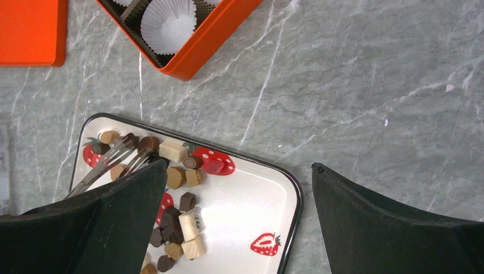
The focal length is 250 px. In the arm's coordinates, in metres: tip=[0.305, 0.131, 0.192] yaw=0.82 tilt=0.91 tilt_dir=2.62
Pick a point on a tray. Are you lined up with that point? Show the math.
Tray: pixel (268, 200)
Where the gripper would land if lowered straight down: (282, 151)
Gap right in the image: about -0.017 m
Gap up in the image: about -0.064 m
Image right, in the arm's axes = (cos(yaw), sin(yaw)) = (cos(0.82), sin(0.82)) = (0.682, 0.731)
Image up, in the arm's axes = (-sin(yaw), cos(yaw)) = (-0.731, 0.682)
Move = gap right * image right + gap up * image up = -0.017 * (0.682, 0.731) + (-0.064) * (-0.731, 0.682) = (0.035, -0.056) m
New position = tip + move = (0.305, 0.131) + (0.035, -0.056) = (0.340, 0.075) m
Length of the move = sqrt(0.035^2 + (-0.056)^2) = 0.066 m
Lined up (within 0.02 m)? 0.066 >= 0.02, so no
